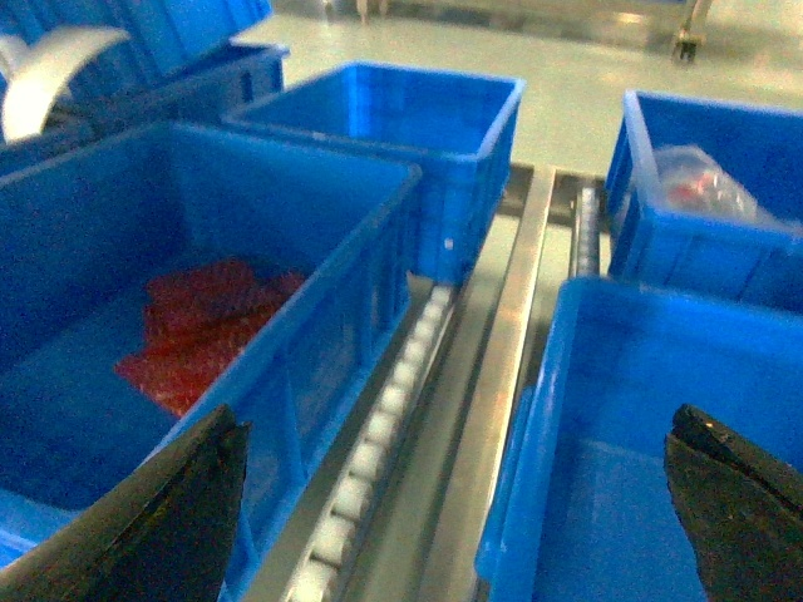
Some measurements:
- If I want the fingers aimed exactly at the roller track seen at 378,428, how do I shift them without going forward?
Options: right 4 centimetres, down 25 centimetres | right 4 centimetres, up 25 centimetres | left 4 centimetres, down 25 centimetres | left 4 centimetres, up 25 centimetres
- left 4 centimetres, down 25 centimetres
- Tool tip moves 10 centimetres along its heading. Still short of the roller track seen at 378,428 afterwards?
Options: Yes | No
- Yes
